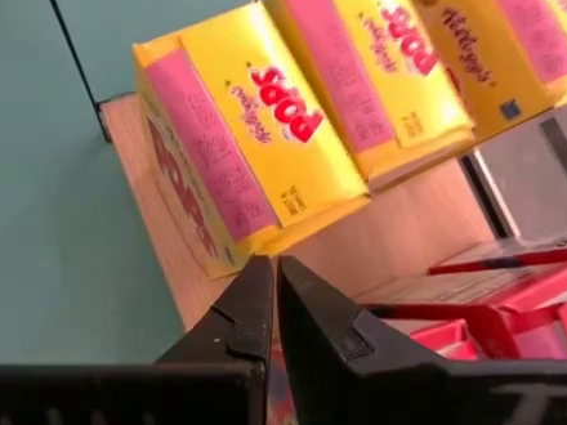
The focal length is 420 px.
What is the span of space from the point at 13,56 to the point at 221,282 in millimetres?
206

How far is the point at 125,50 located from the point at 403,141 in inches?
9.08

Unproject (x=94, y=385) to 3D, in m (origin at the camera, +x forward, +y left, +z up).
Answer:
(0.034, 0.016, -0.015)

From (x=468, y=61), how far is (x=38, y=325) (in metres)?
0.26

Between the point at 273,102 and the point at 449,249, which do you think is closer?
the point at 273,102

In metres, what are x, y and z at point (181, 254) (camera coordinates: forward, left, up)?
(0.223, 0.055, -0.022)

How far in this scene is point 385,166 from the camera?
0.414 ft

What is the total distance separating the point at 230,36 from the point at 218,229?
56mm

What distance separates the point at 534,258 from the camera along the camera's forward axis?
18.2 cm

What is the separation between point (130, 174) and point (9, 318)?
0.371ft

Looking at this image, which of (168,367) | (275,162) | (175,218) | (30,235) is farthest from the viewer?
(30,235)

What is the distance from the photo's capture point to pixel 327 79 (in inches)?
4.97

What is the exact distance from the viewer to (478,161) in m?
0.32

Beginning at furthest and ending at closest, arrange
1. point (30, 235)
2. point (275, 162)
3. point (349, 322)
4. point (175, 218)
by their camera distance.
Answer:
point (30, 235) > point (175, 218) > point (275, 162) > point (349, 322)

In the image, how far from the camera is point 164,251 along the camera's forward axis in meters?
0.22

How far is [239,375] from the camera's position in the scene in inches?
1.40

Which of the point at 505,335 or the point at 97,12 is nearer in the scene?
the point at 505,335

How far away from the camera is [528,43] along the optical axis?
0.15 meters

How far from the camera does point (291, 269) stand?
9.7 centimetres

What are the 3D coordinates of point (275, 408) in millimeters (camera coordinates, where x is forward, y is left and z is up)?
(171, 4, -79)

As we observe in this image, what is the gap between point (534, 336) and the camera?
126 millimetres

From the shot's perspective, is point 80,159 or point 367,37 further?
point 80,159

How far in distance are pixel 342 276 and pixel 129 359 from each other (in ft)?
0.44
